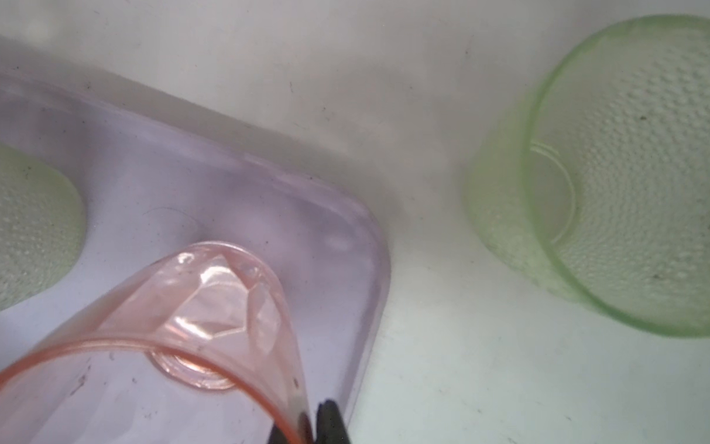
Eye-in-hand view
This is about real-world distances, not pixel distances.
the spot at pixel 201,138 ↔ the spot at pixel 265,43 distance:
5.1 centimeters
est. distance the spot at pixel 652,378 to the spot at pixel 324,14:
20.1 centimeters
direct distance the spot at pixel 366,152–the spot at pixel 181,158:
8.3 centimeters
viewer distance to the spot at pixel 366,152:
17.7 centimeters
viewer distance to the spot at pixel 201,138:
16.5 centimeters
